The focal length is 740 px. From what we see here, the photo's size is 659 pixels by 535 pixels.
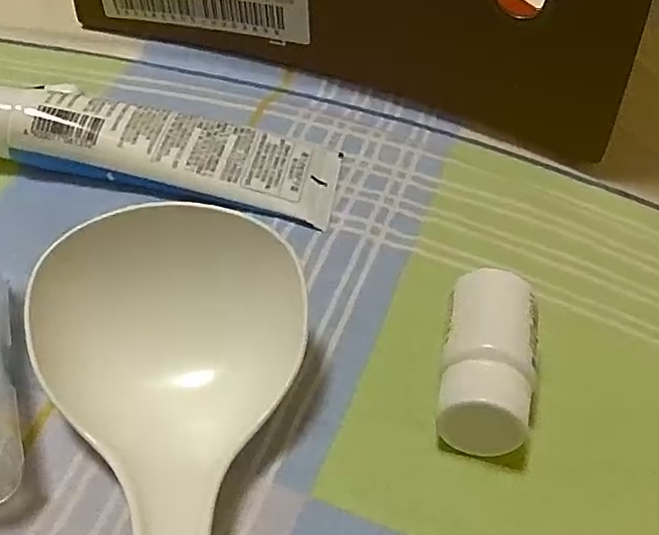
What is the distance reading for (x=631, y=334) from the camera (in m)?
0.232

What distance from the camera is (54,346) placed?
16.4cm

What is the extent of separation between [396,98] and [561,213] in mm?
83

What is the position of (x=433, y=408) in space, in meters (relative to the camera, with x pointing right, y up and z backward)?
(0.029, -0.037, -0.203)

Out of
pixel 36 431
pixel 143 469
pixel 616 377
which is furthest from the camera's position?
pixel 616 377

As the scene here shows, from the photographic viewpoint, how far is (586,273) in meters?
0.248

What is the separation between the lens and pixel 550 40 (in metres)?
0.257

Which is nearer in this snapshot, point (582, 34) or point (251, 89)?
point (582, 34)

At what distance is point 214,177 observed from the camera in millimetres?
249

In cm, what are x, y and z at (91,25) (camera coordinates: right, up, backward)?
(-10.4, 11.8, -33.1)

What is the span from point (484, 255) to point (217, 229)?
0.348 feet

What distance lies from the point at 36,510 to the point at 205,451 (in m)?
0.049

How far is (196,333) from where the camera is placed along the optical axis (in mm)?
171

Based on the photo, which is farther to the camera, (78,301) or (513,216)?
(513,216)

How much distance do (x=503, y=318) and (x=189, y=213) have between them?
85 millimetres

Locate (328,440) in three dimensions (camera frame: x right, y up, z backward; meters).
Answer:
(0.000, -0.045, -0.193)

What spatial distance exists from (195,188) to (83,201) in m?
0.040

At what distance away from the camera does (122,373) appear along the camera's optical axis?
6.49 inches

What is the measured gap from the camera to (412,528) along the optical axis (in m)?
0.178

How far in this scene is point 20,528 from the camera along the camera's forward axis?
0.165m

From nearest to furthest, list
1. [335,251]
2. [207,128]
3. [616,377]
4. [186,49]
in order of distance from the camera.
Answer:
[616,377], [335,251], [207,128], [186,49]

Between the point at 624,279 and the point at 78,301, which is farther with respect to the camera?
the point at 624,279

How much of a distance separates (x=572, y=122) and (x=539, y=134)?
0.58 inches
